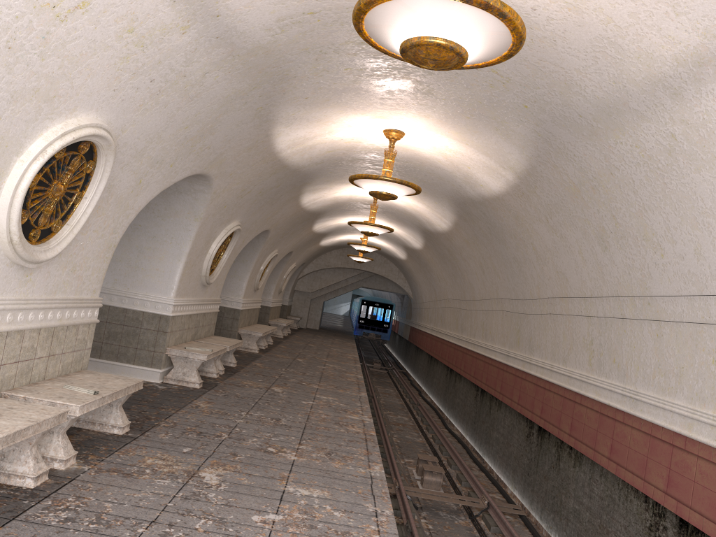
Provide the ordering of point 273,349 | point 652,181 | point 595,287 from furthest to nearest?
1. point 273,349
2. point 595,287
3. point 652,181

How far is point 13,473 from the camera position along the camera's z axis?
423 centimetres

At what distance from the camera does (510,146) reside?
721cm

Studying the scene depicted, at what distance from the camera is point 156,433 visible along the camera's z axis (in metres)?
6.20

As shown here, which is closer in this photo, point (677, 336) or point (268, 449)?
point (677, 336)

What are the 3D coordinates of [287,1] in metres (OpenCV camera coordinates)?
(-0.53, -2.01, 4.66)

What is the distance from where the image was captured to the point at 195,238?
8976 mm

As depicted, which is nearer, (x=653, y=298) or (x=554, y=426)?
(x=653, y=298)

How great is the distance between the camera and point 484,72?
19.0 feet

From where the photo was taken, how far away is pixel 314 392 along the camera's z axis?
10494 mm

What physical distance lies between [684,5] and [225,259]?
879 cm

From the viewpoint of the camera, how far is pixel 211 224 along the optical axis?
9.33 metres

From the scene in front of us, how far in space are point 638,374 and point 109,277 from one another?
7.05m

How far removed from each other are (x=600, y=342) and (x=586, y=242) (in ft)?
4.01

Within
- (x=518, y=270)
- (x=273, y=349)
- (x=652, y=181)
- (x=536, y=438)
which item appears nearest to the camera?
(x=652, y=181)

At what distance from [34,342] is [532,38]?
4.70m

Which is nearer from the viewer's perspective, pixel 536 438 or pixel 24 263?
pixel 24 263

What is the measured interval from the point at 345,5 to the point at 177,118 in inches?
74.3

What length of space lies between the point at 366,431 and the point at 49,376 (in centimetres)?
398

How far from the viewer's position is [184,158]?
6.60 metres

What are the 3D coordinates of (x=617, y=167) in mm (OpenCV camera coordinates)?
(2376, -924, 5672)

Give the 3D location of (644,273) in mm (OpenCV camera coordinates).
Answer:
(2826, 52, 6121)

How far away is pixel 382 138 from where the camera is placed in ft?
29.2
